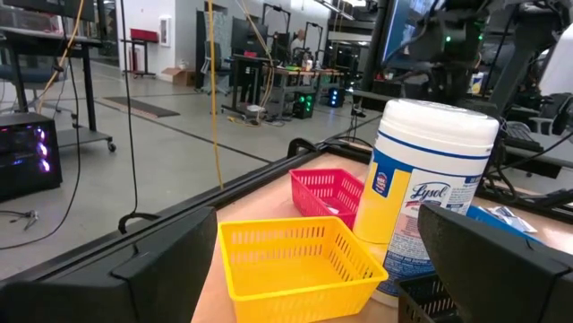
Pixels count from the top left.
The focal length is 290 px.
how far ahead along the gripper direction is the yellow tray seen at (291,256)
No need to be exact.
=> 8in.
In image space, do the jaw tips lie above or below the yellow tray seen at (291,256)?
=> Above.
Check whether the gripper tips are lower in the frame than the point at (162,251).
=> No.
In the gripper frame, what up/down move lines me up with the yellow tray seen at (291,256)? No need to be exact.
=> 7in down.
